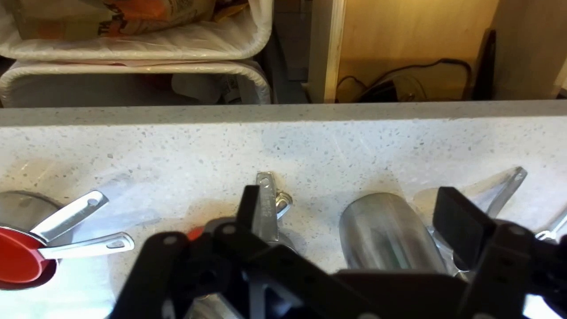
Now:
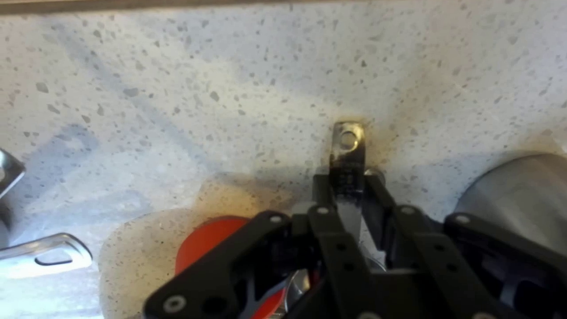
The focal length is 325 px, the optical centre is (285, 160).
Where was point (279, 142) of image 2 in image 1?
[235, 184]
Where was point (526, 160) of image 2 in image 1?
[373, 195]
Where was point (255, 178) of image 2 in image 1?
[222, 202]
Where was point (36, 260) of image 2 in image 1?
[106, 246]
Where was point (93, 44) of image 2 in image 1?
[141, 137]
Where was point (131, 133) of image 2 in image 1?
[154, 178]
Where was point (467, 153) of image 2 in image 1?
[340, 191]
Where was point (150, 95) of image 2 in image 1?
[167, 160]
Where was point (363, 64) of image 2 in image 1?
[278, 148]
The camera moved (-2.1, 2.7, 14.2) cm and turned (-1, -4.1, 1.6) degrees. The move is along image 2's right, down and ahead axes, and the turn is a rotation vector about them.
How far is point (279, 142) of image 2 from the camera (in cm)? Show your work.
Same point in image 1: (235, 184)
Lens distortion: small
With the camera's turn undone = (235, 184) rotated by (1, 4.1, -1.6) degrees = (259, 179)
Parallax in y = 179 − 142 = 37 px
Pixels from centre = 179 − 160 = 19 px
Depth = (focal length × move down − pixels from centre × move ahead) / parallax = (325 × 2.7 − 19 × 14.2) / 37 = (877.5 − 269.8) / 37 = 607.7 / 37 = 16.4 cm
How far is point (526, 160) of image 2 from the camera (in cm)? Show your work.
Same point in image 1: (373, 195)
Lens distortion: small
With the camera's turn undone = (373, 195) rotated by (1, 4.1, -1.6) degrees = (399, 187)
Parallax in x = 399 − 526 = -127 px
Pixels from centre = 399 − 285 = 114 px
Depth = (focal length × move right − pixels from centre × move ahead) / parallax = (325 × (-2.1) − 114 × 14.2) / (-127) = (-682.5 − 1618.8) / (-127) = -2301.3 / (-127) = 18.1 cm
